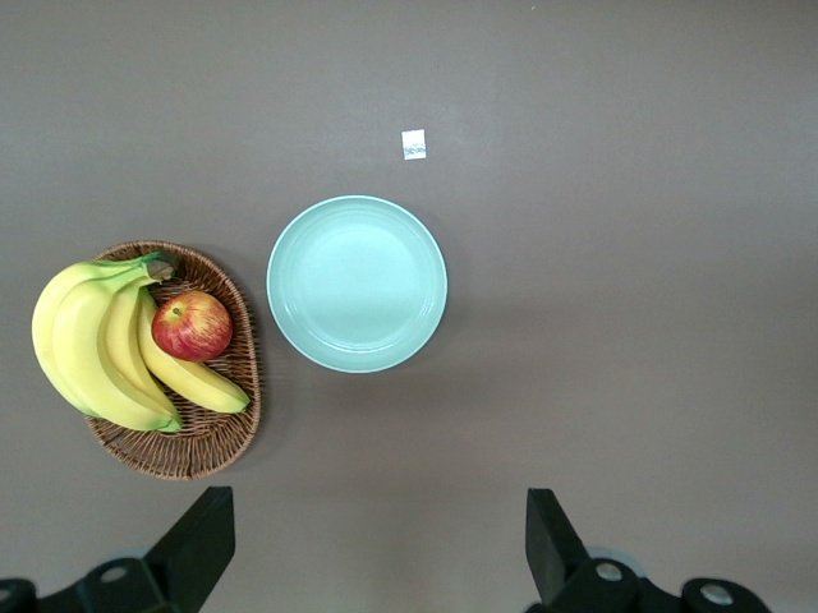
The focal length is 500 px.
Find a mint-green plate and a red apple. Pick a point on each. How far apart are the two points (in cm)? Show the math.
Mint-green plate: pixel (358, 284), depth ≈ 56.6 cm
Red apple: pixel (192, 325), depth ≈ 50.2 cm
Difference in the image plane ≈ 16.8 cm
Depth difference = 56.6 - 50.2 = 6.4 cm
Straight-line distance = √(difference in the image plane² + depth difference²) = √(16.8² + 6.4²) = 18.0 cm
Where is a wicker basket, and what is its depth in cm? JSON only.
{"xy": [192, 454], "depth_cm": 59.2}
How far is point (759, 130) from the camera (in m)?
0.54
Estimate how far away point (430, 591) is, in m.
0.65
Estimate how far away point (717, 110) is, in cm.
53.6
